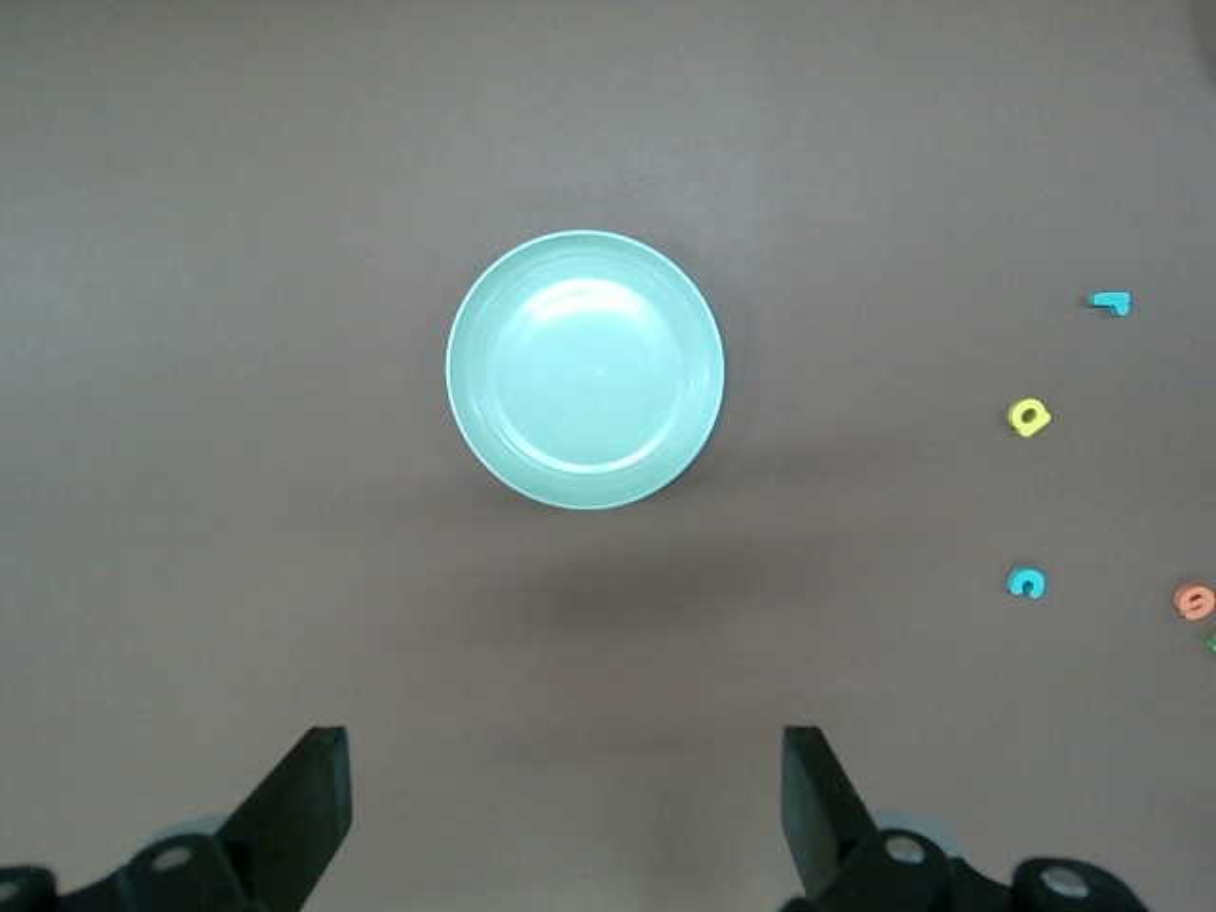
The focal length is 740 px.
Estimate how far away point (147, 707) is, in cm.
60.9
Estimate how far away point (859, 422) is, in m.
0.547
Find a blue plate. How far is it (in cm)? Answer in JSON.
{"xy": [584, 346], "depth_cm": 53.5}
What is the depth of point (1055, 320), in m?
0.528
